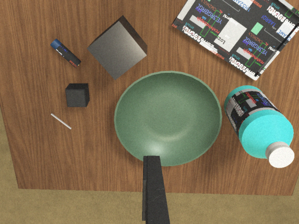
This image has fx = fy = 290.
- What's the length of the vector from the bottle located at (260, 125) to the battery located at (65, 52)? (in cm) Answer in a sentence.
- The distance separating the bottle located at (260, 125) and the battery located at (65, 52) is roughly 29.9 centimeters.
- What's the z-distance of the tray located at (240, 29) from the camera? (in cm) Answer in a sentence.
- The tray located at (240, 29) appears at a camera distance of 43.0 centimeters.
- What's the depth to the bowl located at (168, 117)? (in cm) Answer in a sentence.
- As far as I can tell, the bowl located at (168, 117) is 49.5 centimeters from the camera.
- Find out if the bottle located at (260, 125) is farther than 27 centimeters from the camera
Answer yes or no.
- yes
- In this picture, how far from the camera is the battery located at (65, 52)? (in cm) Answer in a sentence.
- From the viewpoint of this photo, the battery located at (65, 52) is 43.7 centimeters away.
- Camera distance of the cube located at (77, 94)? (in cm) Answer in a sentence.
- Relative to the camera, the cube located at (77, 94) sits at a depth of 44.9 centimeters.
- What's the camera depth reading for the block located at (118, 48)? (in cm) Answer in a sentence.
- In this image, the depth of the block located at (118, 48) is roughly 38.9 centimeters.
